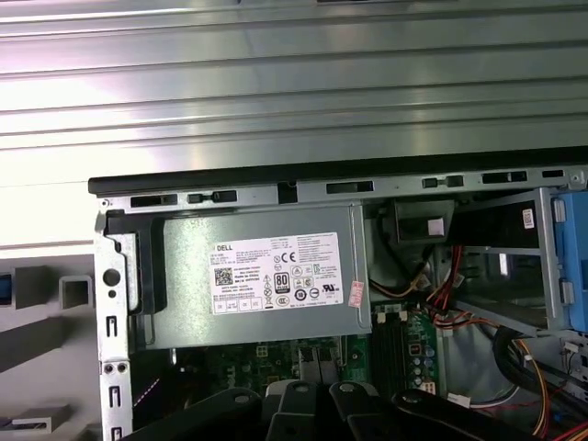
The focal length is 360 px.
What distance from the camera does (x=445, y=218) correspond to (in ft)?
0.723

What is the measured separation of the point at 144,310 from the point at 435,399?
0.517 feet

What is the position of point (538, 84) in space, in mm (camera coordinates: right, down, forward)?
(266, -154, 390)

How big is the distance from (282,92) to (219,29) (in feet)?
0.316

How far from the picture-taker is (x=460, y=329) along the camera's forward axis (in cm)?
36.8

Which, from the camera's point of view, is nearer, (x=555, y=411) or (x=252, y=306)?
(x=252, y=306)

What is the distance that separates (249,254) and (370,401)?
124 millimetres

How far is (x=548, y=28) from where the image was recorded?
0.393 metres

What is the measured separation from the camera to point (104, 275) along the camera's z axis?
199 mm

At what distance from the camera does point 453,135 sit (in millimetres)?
385

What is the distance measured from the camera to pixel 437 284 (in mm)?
355

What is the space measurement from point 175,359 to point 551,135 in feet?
1.454

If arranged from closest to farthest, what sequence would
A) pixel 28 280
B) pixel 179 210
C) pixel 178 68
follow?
pixel 179 210
pixel 28 280
pixel 178 68

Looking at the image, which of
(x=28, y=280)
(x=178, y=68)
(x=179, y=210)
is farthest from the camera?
(x=178, y=68)

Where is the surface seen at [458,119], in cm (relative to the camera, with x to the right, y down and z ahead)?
(17.6, -11.3, 38.6)

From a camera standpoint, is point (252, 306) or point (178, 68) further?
point (178, 68)

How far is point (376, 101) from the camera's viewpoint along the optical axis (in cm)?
38.5

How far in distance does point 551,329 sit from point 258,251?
18.0cm

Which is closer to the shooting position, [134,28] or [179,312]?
[179,312]

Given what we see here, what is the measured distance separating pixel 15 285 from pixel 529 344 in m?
0.504

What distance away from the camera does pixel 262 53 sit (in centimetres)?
38.5

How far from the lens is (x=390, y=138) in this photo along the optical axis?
38.3 cm

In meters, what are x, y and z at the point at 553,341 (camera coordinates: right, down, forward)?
(0.270, 0.120, 0.373)
